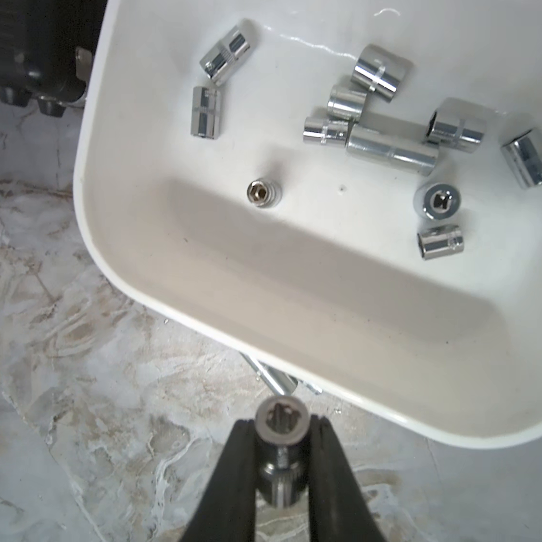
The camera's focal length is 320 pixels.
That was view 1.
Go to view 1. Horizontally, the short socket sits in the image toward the right.
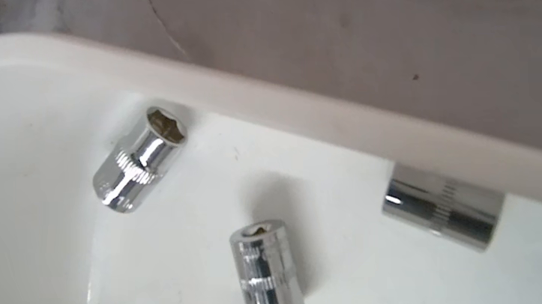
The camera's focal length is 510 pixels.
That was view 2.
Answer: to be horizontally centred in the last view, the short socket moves right.
